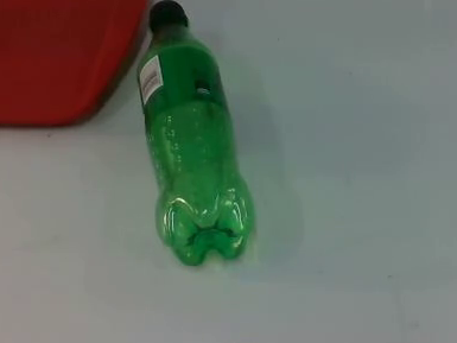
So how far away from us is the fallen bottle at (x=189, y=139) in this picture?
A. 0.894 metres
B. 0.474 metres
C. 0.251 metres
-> B.
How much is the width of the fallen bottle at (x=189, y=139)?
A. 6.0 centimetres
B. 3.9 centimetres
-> A.
